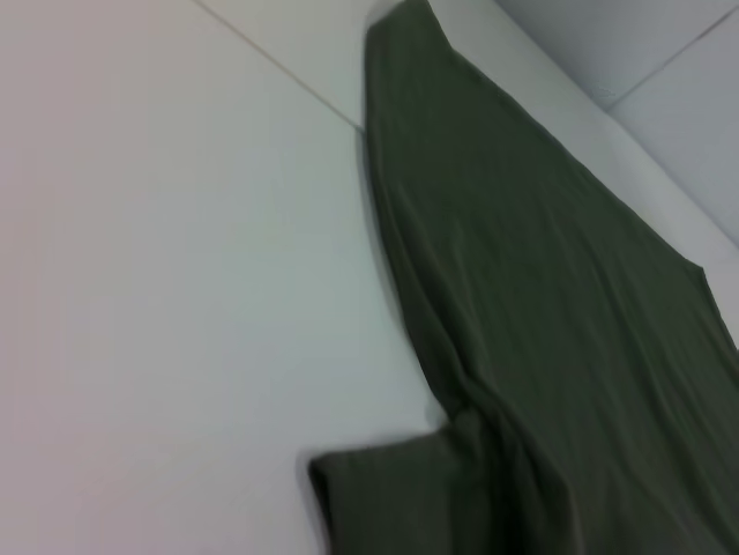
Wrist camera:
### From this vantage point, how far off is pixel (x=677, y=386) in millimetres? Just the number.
517

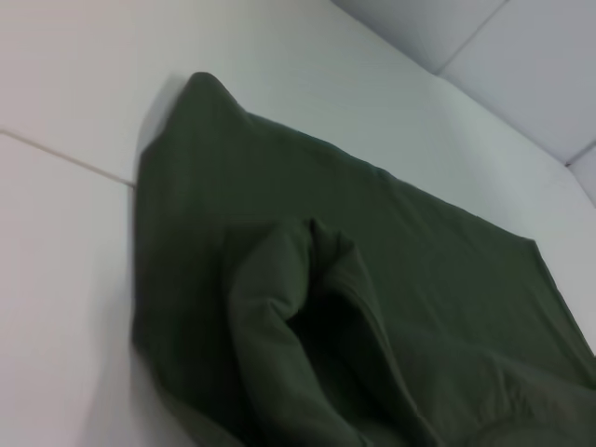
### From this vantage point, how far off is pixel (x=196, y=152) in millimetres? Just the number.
381

